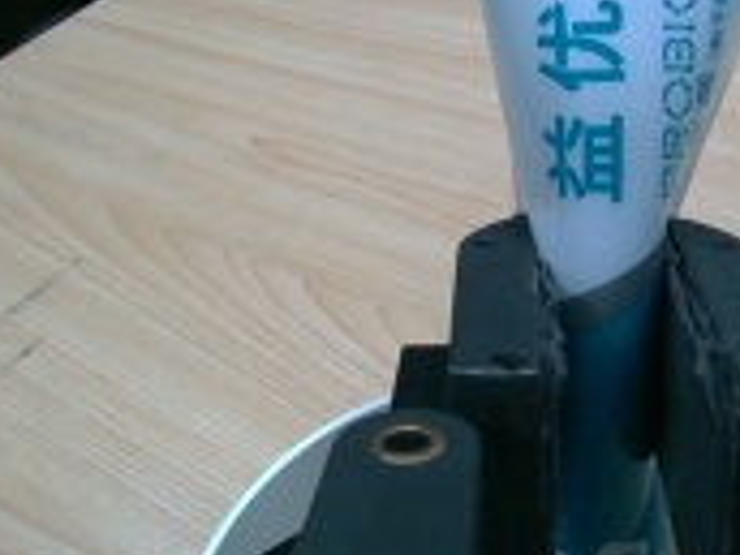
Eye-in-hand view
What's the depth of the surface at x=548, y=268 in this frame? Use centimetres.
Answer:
9.1 cm
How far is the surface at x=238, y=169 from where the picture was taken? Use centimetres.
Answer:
36.3 cm
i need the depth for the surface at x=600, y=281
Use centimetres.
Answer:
8.9 cm
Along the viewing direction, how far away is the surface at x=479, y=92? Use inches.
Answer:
14.6 in
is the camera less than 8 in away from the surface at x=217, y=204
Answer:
Nope
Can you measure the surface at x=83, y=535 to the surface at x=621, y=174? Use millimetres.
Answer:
214 mm
